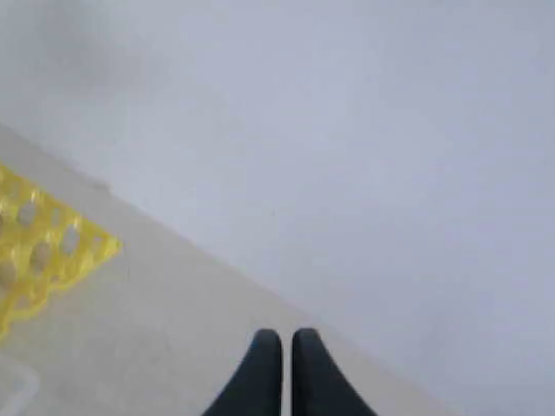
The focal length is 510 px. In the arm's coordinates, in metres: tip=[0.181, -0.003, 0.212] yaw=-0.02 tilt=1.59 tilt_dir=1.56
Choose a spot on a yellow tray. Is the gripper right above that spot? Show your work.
Yellow tray: pixel (21, 249)
Where the gripper would land: below the picture
Gap right in the picture: about -0.147 m
Gap up in the picture: about 0.320 m
Picture right, in the arm's axes = (cos(yaw), sin(yaw)) = (cos(-0.02), sin(-0.02)) = (1.000, -0.020)
Picture up, in the arm's axes = (-sin(yaw), cos(yaw)) = (0.020, 1.000)
Move = gap right * picture right + gap up * picture up = -0.147 * (1.000, -0.020) + 0.320 * (0.020, 1.000) = (-0.141, 0.323) m
Target = tip + move = (0.181, -0.003) + (-0.141, 0.323) = (0.040, 0.320) m
Distance to move = sqrt((-0.141)^2 + 0.323^2) = 0.352 m
Lined up (within 0.02 m)? 0.352 >= 0.02, so no
